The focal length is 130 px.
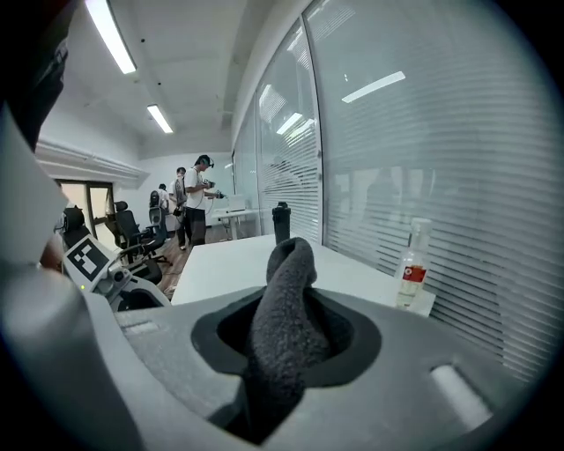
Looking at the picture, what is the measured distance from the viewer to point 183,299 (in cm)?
27.3

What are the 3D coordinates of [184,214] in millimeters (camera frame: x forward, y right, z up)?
(1879, -1623, 129)

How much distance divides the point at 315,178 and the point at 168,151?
5.260 m

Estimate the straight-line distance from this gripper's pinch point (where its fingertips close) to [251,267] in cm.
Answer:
37.1

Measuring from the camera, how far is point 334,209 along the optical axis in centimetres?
54.6

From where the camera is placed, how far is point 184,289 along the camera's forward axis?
0.309 m

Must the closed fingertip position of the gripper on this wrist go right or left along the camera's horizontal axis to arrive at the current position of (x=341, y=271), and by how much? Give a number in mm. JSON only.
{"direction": "right", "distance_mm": 188}

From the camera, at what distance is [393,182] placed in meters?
0.313

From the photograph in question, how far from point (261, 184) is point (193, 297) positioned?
1359 millimetres

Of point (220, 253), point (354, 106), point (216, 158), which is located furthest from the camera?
point (216, 158)

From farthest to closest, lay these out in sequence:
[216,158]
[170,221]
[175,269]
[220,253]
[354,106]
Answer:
[216,158] → [170,221] → [175,269] → [220,253] → [354,106]

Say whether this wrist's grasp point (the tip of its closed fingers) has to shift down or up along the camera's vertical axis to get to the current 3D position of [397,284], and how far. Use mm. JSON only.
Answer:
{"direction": "down", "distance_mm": 117}

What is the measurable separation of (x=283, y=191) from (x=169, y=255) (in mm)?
2965

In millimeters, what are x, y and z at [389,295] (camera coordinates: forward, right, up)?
(250, 258, -179)

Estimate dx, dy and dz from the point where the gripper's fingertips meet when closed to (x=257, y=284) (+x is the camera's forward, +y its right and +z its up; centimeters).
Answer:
(24.6, -6.7, -12.4)

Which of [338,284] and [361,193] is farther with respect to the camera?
[361,193]

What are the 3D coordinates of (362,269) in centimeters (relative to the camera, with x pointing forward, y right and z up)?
(38.2, 25.4, -15.1)

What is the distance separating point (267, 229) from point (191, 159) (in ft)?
13.833

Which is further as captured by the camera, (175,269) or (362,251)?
(175,269)

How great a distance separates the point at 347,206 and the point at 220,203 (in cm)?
398.5

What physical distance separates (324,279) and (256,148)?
5.451ft

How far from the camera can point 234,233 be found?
208.4 centimetres

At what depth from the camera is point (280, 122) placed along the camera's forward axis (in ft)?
2.888

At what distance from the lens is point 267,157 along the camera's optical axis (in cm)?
120.6

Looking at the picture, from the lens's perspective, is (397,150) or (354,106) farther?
(354,106)

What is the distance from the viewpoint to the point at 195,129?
3.426 meters

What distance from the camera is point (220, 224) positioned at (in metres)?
3.919
